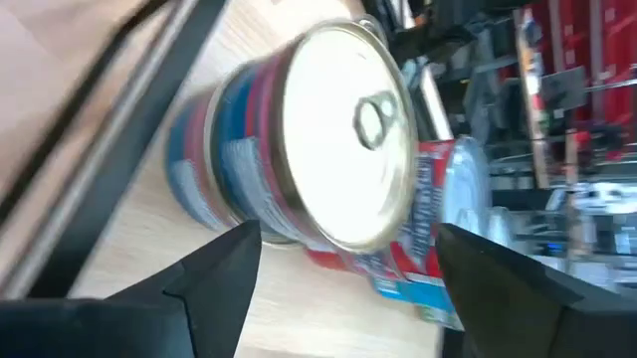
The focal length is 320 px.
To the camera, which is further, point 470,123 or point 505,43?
point 505,43

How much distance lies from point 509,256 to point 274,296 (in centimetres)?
14.2

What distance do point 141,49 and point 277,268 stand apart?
0.22 m

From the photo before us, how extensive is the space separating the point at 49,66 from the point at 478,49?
3651 millimetres

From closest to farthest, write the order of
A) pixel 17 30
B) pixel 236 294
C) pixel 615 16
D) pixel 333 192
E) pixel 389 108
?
pixel 236 294
pixel 333 192
pixel 389 108
pixel 17 30
pixel 615 16

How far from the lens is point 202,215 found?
0.14 meters

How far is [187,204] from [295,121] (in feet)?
0.26

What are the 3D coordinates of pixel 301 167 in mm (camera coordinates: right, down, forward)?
(-6, -4, 95)

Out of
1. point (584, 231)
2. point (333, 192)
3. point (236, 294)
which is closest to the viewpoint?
point (236, 294)

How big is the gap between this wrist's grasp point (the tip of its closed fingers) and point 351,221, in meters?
0.006

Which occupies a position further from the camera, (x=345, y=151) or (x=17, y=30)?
(x=17, y=30)

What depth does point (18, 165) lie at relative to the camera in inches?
8.36

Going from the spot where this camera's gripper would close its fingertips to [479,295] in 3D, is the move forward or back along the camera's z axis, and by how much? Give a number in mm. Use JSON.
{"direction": "back", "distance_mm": 28}

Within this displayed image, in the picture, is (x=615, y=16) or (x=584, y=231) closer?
(x=615, y=16)

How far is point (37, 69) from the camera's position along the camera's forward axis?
22.2 cm

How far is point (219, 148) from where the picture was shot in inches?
4.53

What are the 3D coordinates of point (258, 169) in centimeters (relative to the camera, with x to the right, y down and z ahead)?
(-2.0, -0.4, 10.2)

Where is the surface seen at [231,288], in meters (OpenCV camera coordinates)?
(-0.022, 0.027, 0.079)

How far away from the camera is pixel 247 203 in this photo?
11.5 cm

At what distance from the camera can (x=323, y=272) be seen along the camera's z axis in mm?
225

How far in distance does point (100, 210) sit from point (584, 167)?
4.21m

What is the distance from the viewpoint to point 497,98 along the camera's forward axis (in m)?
3.21

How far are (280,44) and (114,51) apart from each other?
0.512 ft

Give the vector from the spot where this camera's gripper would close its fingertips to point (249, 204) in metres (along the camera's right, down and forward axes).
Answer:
(-0.036, -0.010, 0.006)

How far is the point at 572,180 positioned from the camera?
131.09 inches

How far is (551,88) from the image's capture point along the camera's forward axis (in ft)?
10.19

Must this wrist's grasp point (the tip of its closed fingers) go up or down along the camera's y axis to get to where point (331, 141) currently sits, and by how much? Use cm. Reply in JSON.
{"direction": "up", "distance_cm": 3.1}
